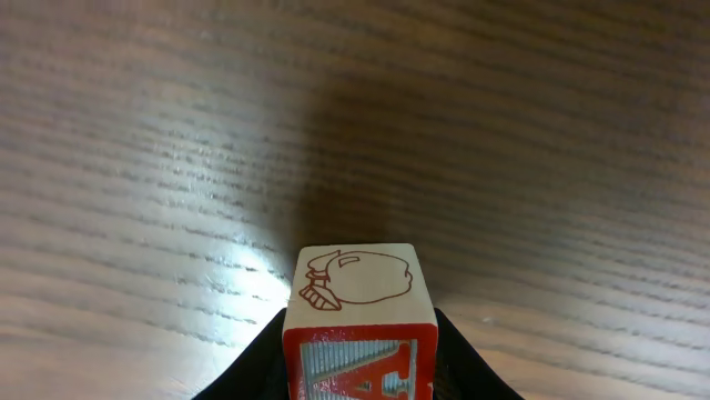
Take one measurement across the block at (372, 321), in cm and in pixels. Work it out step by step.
Real size ~ 2.9 cm
Edges: (284, 321), (435, 321)
Apparent size = 435 - 284 = 151 px
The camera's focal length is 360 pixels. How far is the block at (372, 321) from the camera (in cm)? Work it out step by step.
Distance = focal length * real size / apparent size = 360 * 2.9 / 151 = 6.9 cm
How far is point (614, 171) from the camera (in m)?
0.090
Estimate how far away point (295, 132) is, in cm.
8.4
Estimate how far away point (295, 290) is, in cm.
7.8
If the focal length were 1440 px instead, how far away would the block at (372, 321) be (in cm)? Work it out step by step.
Distance = focal length * real size / apparent size = 1440 * 2.9 / 151 = 27.7 cm
